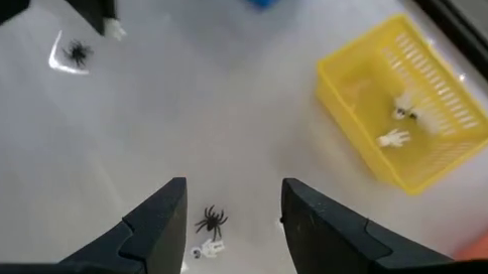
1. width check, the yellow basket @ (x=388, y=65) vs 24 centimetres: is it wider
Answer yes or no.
no
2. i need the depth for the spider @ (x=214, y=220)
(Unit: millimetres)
342 millimetres
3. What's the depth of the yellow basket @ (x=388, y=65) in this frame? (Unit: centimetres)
36.9 centimetres
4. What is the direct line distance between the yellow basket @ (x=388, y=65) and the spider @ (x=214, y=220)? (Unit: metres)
0.261 metres
